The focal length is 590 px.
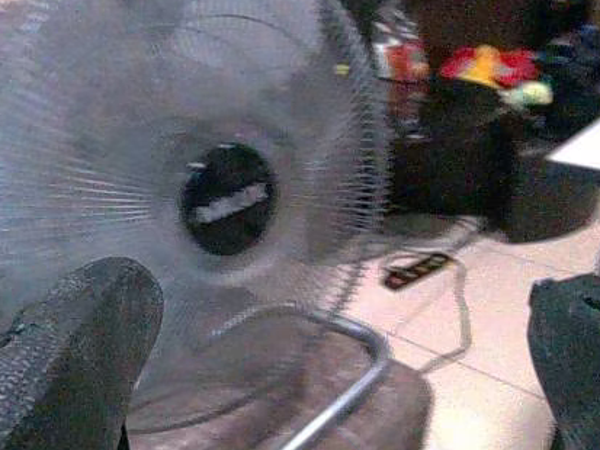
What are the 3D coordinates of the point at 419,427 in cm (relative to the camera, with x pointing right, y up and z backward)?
(13.1, -22.5, -64.7)

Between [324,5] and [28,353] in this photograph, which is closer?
[28,353]

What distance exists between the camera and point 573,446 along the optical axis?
0.087 m

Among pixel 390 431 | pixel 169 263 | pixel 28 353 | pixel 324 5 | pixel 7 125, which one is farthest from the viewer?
pixel 390 431

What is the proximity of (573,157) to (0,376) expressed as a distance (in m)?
0.582

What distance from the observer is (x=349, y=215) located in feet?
1.909

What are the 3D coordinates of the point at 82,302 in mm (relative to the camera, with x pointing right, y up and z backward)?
(-29, -10, -77)

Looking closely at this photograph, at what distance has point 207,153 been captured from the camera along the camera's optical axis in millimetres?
456

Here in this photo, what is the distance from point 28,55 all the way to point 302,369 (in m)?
0.438

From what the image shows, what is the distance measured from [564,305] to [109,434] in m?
0.068

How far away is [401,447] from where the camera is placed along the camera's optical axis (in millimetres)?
635

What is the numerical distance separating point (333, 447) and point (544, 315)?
0.541 meters

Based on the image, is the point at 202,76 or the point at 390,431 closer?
the point at 202,76

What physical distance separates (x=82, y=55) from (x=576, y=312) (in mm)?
392

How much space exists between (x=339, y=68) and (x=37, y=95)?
26.3 centimetres

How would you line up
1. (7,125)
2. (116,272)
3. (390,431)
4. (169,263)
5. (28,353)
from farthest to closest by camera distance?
(390,431) > (169,263) > (7,125) > (116,272) > (28,353)

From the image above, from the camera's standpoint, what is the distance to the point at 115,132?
41.7cm

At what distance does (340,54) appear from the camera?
0.540 meters

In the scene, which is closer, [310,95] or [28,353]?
[28,353]

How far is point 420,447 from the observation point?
67.0 centimetres

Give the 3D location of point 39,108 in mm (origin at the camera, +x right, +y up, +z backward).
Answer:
(-173, 77, -393)

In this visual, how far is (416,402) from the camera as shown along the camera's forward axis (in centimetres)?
64.3

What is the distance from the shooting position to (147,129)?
0.430 meters
